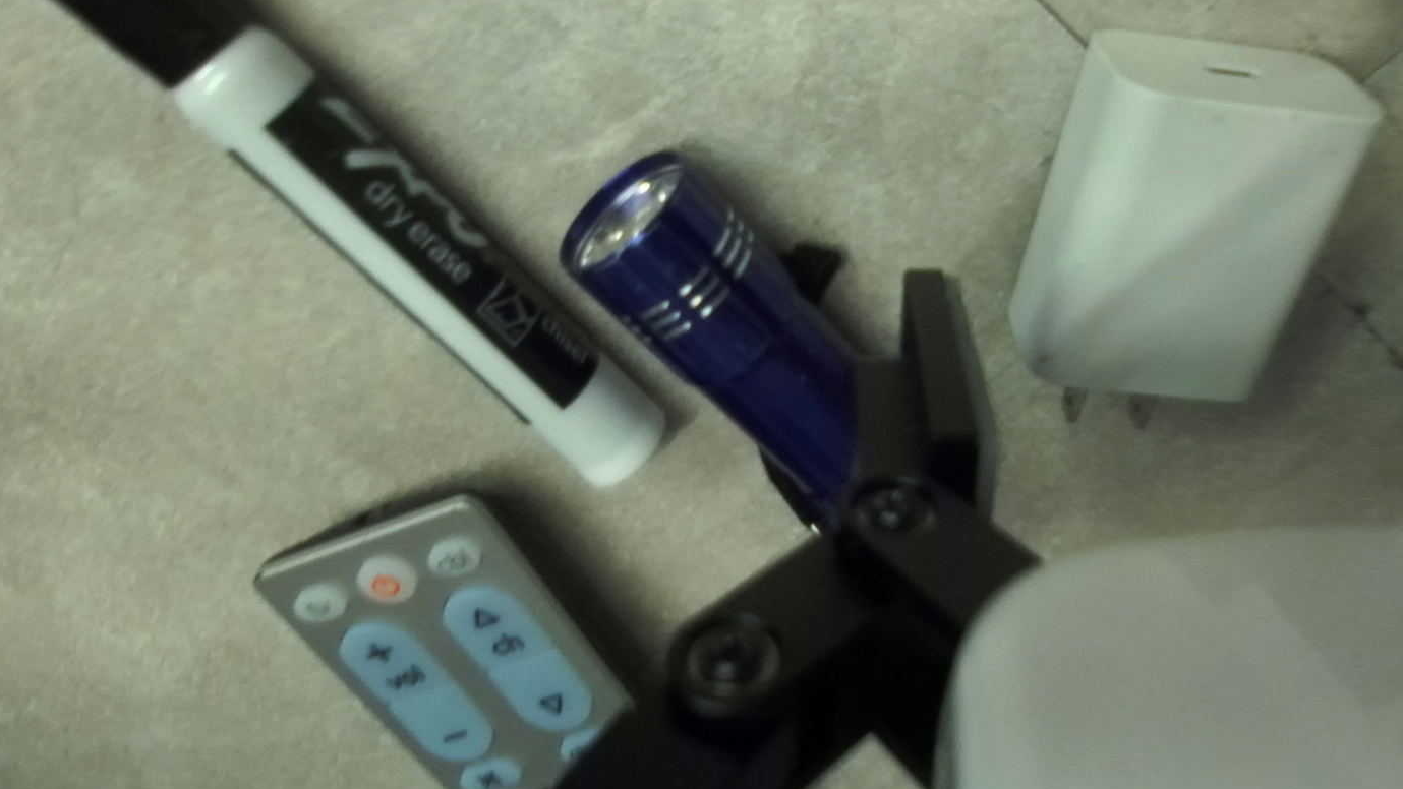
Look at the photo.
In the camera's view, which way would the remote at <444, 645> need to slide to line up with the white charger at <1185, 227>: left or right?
right

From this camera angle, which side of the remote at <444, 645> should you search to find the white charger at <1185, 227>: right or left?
right

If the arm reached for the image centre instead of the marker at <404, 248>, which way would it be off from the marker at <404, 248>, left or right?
right

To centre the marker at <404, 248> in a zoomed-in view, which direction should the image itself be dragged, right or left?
right

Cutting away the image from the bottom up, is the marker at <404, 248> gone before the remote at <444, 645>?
no

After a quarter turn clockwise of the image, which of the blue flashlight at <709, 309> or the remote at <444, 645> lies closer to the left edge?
the remote

